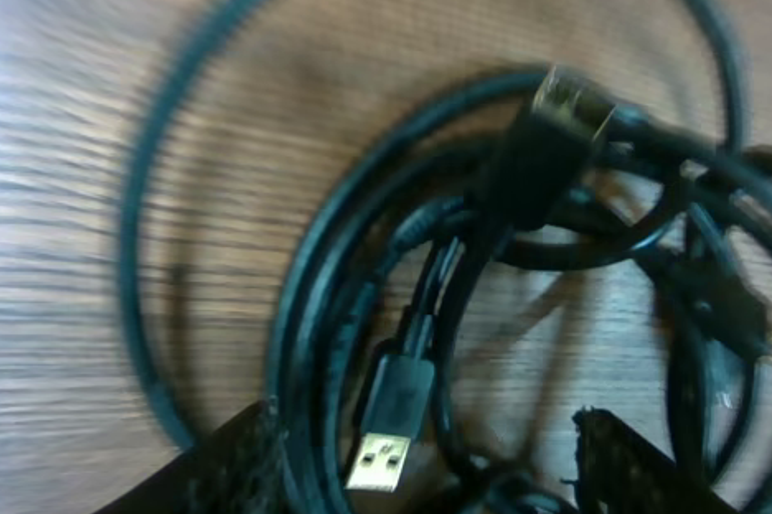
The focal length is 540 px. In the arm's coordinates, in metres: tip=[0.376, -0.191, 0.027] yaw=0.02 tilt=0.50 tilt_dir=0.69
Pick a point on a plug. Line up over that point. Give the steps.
Plug: pixel (398, 397)
Going straight down, the gripper lands at: (393, 385)
Error right in the image ≈ 0.001 m
Error up in the image ≈ -0.003 m
Image right, in the arm's axes = (cos(yaw), sin(yaw)) = (cos(0.02), sin(0.02)) = (1.000, 0.020)
Image up, in the arm's axes = (-sin(yaw), cos(yaw)) = (-0.020, 1.000)
Move = error right * image right + error up * image up = 0.001 * (1.000, 0.020) + (-0.003) * (-0.020, 1.000) = (0.001, -0.003) m
Target = tip + move = (0.376, -0.191) + (0.001, -0.003) = (0.377, -0.194) m
Length of the move = sqrt(0.001^2 + (-0.003)^2) = 0.003 m
Already lined up (within 0.02 m)? 0.003 < 0.02, so yes
